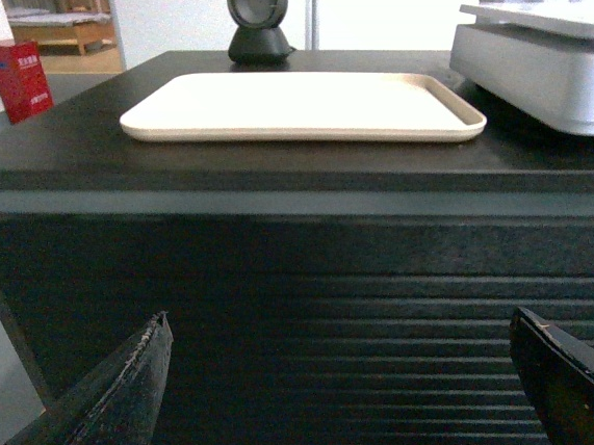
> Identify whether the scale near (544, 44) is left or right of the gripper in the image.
right
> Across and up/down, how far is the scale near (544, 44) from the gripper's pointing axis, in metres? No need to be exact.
0.18 to the right, 0.03 up
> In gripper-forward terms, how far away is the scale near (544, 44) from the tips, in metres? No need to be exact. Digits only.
0.28
